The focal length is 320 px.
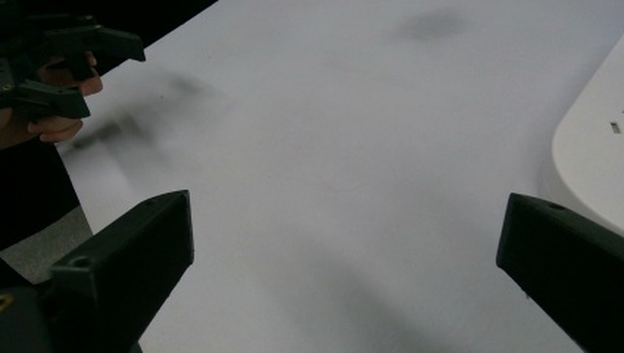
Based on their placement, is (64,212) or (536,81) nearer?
(536,81)

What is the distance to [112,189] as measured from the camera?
0.309 m

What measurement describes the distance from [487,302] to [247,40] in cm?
38.9

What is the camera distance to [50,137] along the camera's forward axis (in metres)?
0.328

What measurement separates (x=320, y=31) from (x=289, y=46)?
0.039m

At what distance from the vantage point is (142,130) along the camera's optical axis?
1.184ft

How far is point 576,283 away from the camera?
0.070 m

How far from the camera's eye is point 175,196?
0.086 m

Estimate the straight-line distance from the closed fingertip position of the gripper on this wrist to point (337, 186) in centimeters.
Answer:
10.8

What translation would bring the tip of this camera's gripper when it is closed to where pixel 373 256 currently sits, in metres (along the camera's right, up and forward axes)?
(0.026, -0.039, 0.069)

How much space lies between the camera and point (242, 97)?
332 millimetres

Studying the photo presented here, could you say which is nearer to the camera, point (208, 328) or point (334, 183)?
point (208, 328)

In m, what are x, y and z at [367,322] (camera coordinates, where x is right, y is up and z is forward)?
(0.028, -0.074, 0.161)

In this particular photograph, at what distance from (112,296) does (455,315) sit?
0.474 feet

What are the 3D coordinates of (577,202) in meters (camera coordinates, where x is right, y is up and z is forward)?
(0.114, -0.011, 0.136)

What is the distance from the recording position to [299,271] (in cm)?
19.1

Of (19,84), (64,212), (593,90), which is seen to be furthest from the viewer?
(64,212)

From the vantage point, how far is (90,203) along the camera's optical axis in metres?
0.307

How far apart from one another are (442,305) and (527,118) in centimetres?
13.3

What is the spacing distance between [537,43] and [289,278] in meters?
0.249

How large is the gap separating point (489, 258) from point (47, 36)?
390 millimetres

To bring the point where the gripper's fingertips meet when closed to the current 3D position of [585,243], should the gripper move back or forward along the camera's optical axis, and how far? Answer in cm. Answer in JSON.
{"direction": "back", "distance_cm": 4.6}

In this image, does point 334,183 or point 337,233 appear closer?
point 337,233

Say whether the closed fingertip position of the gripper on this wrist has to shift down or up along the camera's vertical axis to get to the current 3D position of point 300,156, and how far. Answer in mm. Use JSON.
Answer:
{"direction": "up", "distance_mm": 22}

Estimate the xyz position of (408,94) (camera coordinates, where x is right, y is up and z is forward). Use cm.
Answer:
(7.6, 6.4, 25.2)

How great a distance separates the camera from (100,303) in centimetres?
5.8

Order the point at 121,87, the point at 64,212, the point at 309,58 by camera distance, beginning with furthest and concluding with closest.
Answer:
the point at 64,212, the point at 121,87, the point at 309,58
